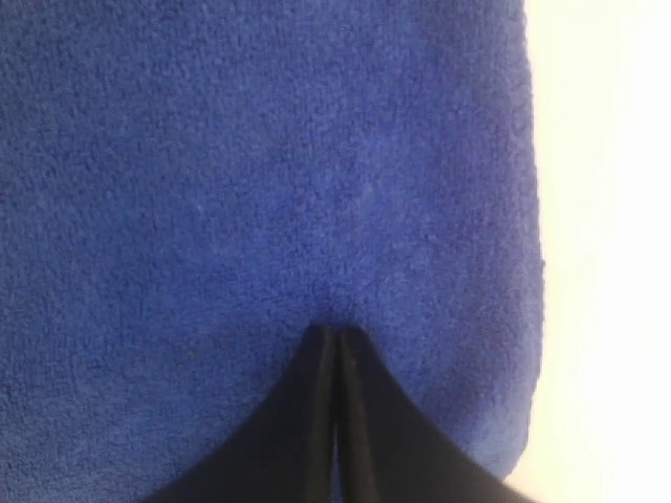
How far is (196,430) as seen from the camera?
12.1 centimetres

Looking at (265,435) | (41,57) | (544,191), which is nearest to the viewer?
(265,435)

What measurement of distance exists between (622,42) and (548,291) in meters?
0.059

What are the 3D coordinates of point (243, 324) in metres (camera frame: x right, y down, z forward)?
(-0.020, 0.021, 0.116)

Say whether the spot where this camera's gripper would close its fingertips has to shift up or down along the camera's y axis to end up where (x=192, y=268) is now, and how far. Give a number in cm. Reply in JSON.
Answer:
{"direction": "up", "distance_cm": 2.4}

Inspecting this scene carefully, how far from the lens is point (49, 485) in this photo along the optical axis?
121 millimetres

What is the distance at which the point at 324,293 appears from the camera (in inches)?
4.58

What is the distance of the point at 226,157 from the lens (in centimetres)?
10.7

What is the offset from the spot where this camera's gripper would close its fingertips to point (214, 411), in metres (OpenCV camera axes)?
(-0.027, 0.010, 0.000)

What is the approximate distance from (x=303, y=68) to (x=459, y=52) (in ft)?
0.107

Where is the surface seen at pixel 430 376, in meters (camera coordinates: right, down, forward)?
(0.023, 0.035, 0.125)

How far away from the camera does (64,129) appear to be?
102 millimetres

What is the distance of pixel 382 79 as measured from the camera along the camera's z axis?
0.351 feet

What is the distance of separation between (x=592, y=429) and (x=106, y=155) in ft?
0.453

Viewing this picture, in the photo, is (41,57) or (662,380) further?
(662,380)

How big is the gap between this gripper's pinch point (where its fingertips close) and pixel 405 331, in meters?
0.019

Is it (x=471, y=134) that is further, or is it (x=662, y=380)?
(x=662, y=380)

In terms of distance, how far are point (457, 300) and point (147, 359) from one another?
0.235 ft

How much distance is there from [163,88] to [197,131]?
0.41 inches

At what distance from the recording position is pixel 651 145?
0.398ft

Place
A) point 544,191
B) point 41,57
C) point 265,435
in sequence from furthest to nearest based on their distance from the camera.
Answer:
point 544,191 → point 41,57 → point 265,435

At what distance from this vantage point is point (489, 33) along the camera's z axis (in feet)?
0.353

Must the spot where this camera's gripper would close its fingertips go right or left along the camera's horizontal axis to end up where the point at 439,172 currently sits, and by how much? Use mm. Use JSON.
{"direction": "right", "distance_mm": 24}

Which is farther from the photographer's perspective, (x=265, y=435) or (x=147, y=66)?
(x=147, y=66)

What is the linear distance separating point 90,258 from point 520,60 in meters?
0.099

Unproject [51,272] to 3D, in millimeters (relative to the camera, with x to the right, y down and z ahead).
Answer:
(-59, 9, 108)

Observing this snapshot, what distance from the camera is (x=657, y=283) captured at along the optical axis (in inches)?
5.15
